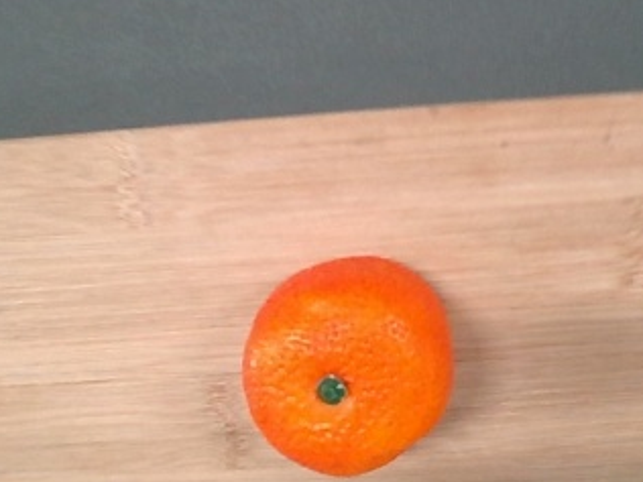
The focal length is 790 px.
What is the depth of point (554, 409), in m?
0.293
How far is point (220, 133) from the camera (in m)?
0.280
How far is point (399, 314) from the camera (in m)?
0.241
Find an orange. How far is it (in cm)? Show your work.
Location: (348, 363)
Edge pixels: (348, 257), (348, 474)
Apparent size = 474 − 257 = 217 px
Real size ≈ 6.9 cm
Distance from the camera = focal length × real size ÷ apparent size = 790 × 6.9 ÷ 217 = 25.1 cm
